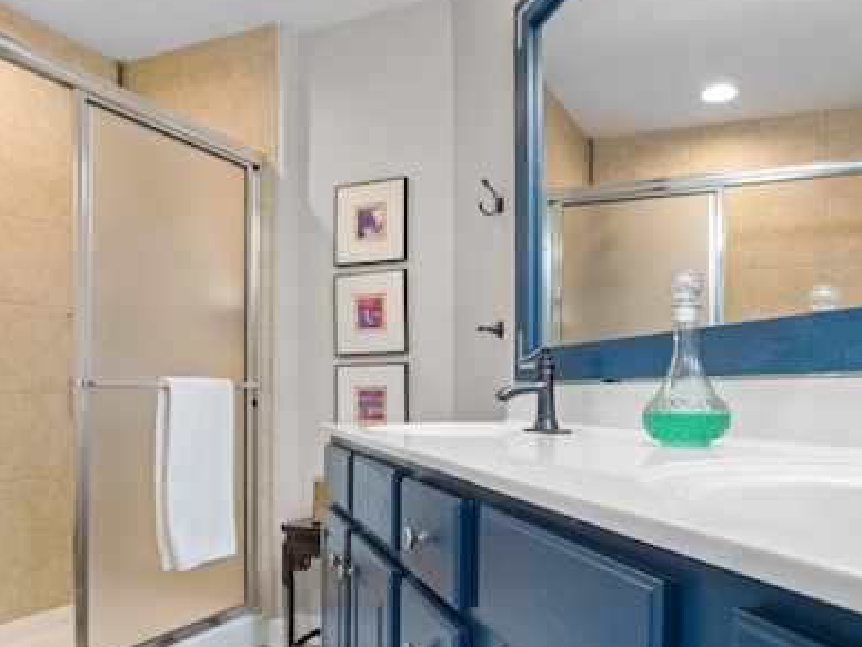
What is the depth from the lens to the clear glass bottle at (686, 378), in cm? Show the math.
Edges: (686, 269), (686, 446)
Actual span parallel to the image plane ≈ 27.4 cm
Span in pixels = 446 - 269 = 177 px
Focal length ≈ 660 px
Distance from the camera = focal length × actual span / span in pixels = 660 × 27.4 / 177 = 102.2 cm
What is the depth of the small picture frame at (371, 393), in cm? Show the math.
Edges: (334, 393), (408, 393)
Actual span parallel to the image plane ≈ 29.1 cm
Span in pixels = 408 - 334 = 74 px
Distance from the camera = focal length × actual span / span in pixels = 660 × 29.1 / 74 = 259.5 cm
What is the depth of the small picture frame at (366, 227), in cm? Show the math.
Edges: (370, 180), (370, 264)
Actual span parallel to the image plane ≈ 32.9 cm
Span in pixels = 264 - 180 = 84 px
Distance from the camera = focal length × actual span / span in pixels = 660 × 32.9 / 84 = 258.5 cm
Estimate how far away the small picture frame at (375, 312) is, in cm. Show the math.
Edges: (370, 271), (370, 355)
Actual span parallel to the image plane ≈ 33.0 cm
Span in pixels = 355 - 271 = 84 px
Distance from the camera = focal length × actual span / span in pixels = 660 × 33.0 / 84 = 259.3 cm
